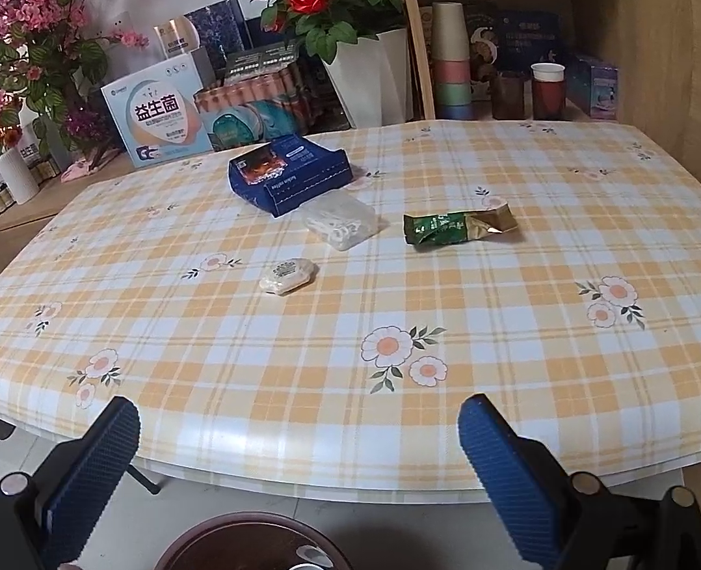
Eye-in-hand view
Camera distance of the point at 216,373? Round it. 30cm.
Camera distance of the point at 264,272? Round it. 40cm.
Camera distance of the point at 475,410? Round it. 11cm.
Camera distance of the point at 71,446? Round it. 7cm.
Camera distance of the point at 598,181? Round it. 43cm.
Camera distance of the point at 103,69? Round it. 94cm.
